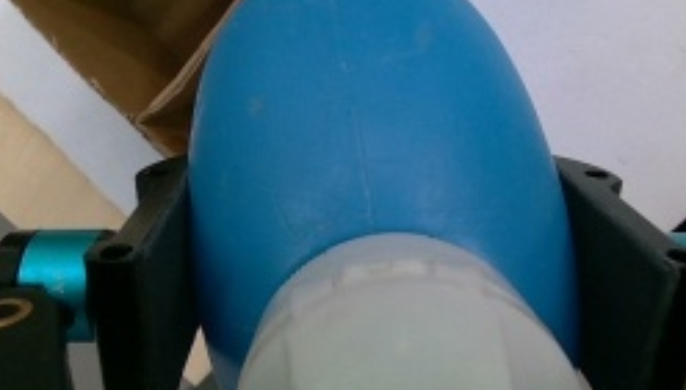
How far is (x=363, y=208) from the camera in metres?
0.082

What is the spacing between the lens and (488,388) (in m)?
0.058

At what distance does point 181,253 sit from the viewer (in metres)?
0.092

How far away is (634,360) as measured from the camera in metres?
0.083

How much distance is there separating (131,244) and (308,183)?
2.5 cm

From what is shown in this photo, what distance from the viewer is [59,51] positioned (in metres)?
0.268

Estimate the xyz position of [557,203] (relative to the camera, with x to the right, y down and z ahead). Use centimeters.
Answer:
(3.4, 0.1, 9.6)

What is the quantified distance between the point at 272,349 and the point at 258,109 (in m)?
0.041

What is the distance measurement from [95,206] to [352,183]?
0.452 metres

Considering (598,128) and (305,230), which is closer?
(305,230)

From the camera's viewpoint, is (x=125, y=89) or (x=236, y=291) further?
(x=125, y=89)

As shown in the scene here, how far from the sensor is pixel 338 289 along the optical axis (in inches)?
2.61

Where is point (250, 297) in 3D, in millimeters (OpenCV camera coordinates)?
(-13, 15, 85)

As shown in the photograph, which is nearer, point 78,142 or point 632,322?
point 632,322

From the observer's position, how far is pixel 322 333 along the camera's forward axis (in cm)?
6.2

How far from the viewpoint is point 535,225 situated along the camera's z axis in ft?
0.295

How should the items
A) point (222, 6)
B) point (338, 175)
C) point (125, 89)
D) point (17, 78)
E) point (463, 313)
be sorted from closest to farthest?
point (463, 313), point (338, 175), point (125, 89), point (222, 6), point (17, 78)

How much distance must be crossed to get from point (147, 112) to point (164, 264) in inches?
7.97

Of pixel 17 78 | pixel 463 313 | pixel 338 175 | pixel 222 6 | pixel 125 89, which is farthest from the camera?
pixel 17 78

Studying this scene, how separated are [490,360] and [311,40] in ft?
0.183

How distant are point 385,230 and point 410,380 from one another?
2.6cm

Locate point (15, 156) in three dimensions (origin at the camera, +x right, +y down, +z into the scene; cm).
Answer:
(-27.0, -3.2, 48.2)

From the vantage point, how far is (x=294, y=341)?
6.2 cm
